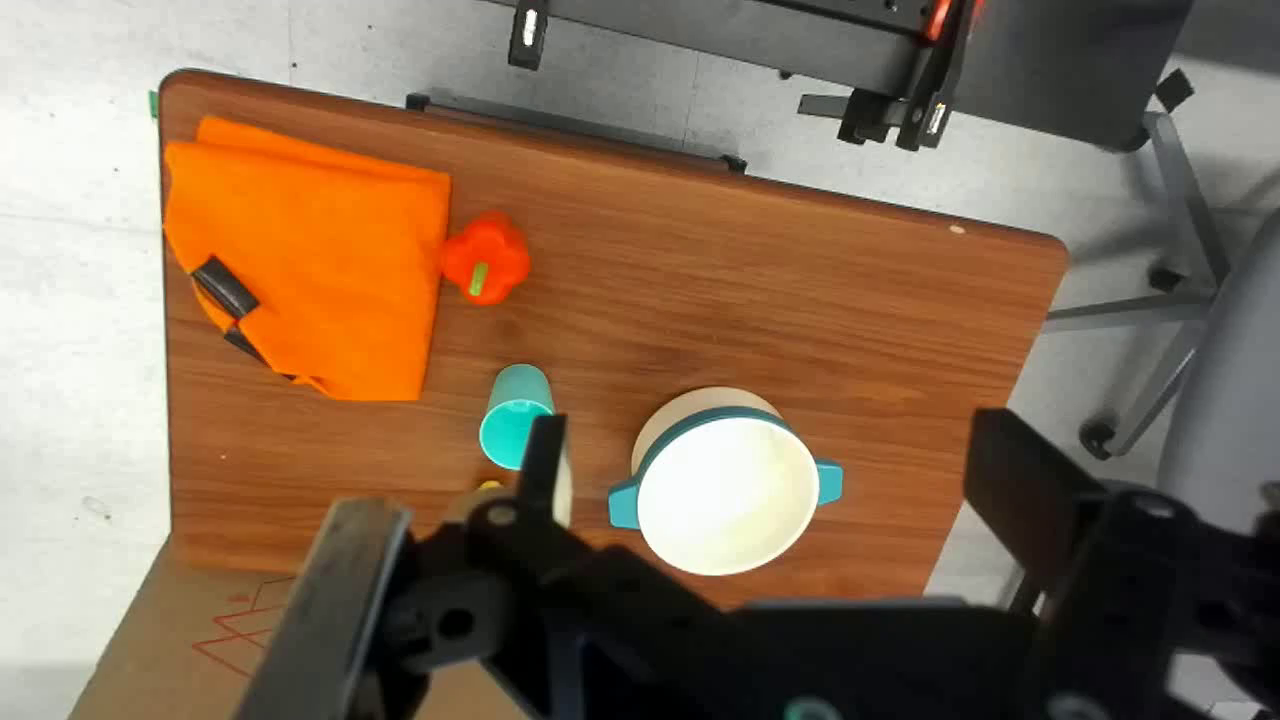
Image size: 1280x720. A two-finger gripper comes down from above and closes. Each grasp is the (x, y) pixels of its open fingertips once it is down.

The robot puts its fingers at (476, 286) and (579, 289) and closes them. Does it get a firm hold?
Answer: No

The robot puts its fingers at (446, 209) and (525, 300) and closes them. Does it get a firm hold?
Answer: Yes

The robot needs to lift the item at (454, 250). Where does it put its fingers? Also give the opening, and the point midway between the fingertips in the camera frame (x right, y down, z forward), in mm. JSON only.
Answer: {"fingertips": [[424, 241], [544, 270]], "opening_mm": 70, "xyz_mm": [-91, -62, 430]}

